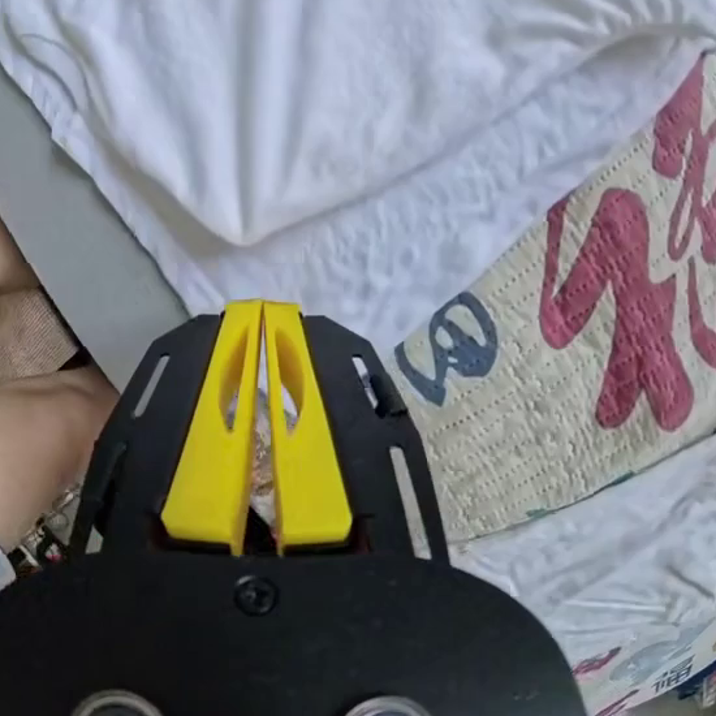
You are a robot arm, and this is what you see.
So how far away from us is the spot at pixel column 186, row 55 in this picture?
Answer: About 16.1 cm.
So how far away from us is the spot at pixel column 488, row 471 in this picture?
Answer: About 26.7 cm.
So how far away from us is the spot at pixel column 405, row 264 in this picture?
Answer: About 21.1 cm.
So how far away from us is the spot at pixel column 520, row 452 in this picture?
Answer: About 25.8 cm.
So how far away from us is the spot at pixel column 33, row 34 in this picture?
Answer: About 14.6 cm.
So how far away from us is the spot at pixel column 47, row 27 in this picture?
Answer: About 14.5 cm.
